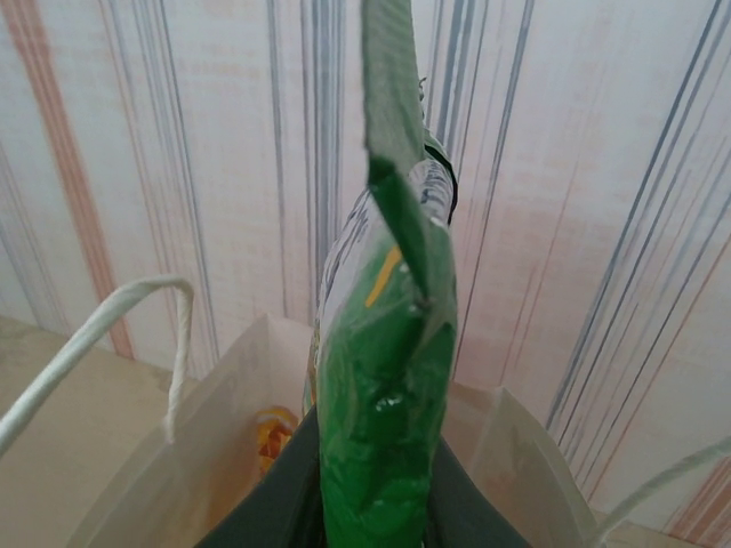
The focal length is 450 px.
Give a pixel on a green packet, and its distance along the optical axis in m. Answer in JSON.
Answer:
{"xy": [388, 400], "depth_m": 0.066}

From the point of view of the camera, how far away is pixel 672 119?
24.9cm

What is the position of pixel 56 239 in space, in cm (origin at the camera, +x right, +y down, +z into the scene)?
(-33.6, -3.5, 48.9)

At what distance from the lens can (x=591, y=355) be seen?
0.34 m

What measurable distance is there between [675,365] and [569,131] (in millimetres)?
189

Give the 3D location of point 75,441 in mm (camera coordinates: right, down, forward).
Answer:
(-291, 173, 452)

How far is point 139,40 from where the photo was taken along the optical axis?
33.6 cm

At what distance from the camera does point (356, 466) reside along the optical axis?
0.215 feet

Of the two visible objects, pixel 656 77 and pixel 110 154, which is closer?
pixel 656 77

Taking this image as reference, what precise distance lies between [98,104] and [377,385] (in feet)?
1.37

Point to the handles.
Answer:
(114, 314)

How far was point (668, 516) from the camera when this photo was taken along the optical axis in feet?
1.28

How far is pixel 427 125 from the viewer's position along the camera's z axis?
296mm

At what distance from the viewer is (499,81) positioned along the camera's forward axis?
27.0 centimetres

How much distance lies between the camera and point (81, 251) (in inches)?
19.08

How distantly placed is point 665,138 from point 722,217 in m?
0.06

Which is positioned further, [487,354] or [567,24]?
[487,354]

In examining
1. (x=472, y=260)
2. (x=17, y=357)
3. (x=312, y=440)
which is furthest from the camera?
(x=17, y=357)

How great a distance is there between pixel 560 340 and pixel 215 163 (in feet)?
1.01
